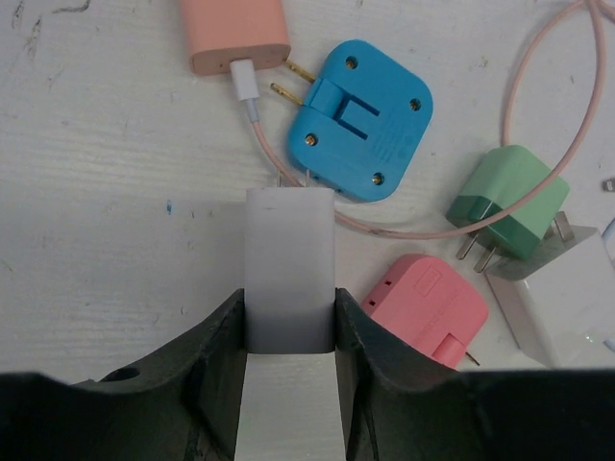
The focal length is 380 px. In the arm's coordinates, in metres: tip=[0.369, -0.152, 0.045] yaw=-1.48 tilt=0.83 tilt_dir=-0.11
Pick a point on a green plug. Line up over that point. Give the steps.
Green plug: at (511, 170)
Going straight down, the gripper lands at: (293, 295)
Gap right in the image: about 0.106 m
Gap up in the image: about 0.055 m
Image right, in the arm's axes = (cos(yaw), sin(yaw)) = (cos(-1.48), sin(-1.48)) = (0.091, -0.996)
Image up, in the arm's axes = (-sin(yaw), cos(yaw)) = (0.996, 0.091)
Move = gap right * image right + gap up * image up = 0.106 * (0.091, -0.996) + 0.055 * (0.996, 0.091) = (0.064, -0.101) m
Target = tip + move = (0.369, -0.152) + (0.064, -0.101) = (0.433, -0.253) m
Length of the move = sqrt(0.064^2 + (-0.101)^2) = 0.120 m
Already lined up (within 0.02 m)? 0.120 >= 0.02, so no
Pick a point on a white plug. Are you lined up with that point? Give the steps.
White plug: at (555, 297)
Going straight down, the gripper lands at: (293, 295)
Gap right in the image: about 0.133 m
Gap up in the image: about -0.007 m
Image right, in the arm's axes = (cos(yaw), sin(yaw)) = (cos(-1.48), sin(-1.48)) = (0.091, -0.996)
Image up, in the arm's axes = (-sin(yaw), cos(yaw)) = (0.996, 0.091)
Move = gap right * image right + gap up * image up = 0.133 * (0.091, -0.996) + (-0.007) * (0.996, 0.091) = (0.005, -0.133) m
Target = tip + move = (0.369, -0.152) + (0.005, -0.133) = (0.374, -0.285) m
Length of the move = sqrt(0.005^2 + (-0.133)^2) = 0.133 m
Lined up (within 0.02 m)? 0.133 >= 0.02, so no
